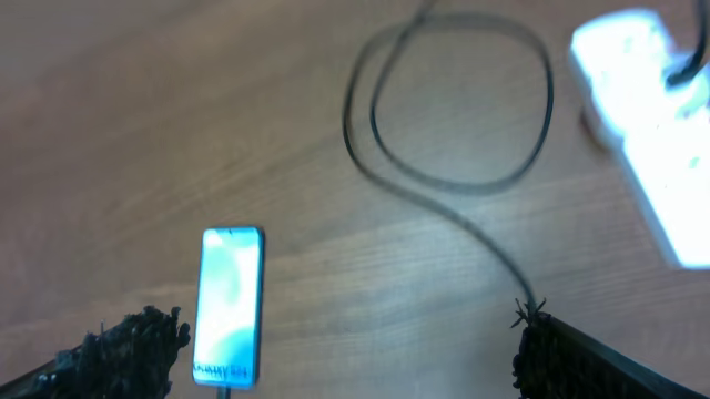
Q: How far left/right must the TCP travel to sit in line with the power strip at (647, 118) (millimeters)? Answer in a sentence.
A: The off-center distance of the power strip at (647, 118) from the gripper centerline is 209 millimeters to the right.
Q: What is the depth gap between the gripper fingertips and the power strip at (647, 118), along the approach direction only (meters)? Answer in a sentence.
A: In the pointing direction, the distance still to close between the jaws and the power strip at (647, 118) is 0.184 meters.
